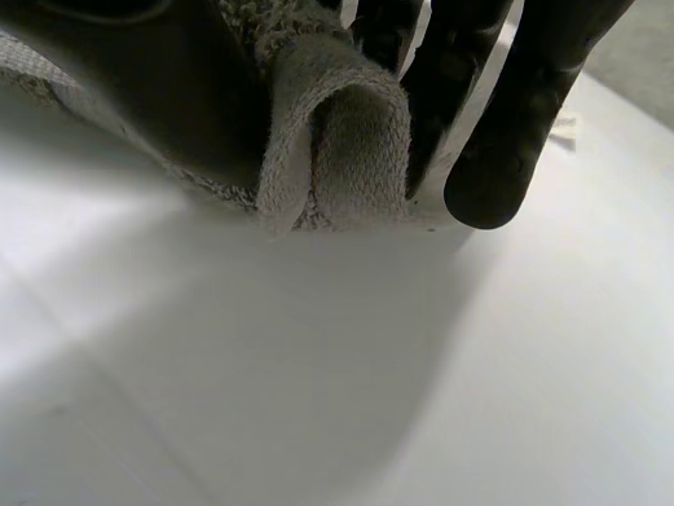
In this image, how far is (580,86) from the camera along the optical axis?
17.95 inches

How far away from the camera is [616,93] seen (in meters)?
0.499

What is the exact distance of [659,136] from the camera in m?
0.433

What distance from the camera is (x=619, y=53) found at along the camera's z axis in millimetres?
487

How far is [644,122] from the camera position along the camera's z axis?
0.448 meters

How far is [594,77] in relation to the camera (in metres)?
0.506

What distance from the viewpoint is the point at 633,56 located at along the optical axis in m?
0.482
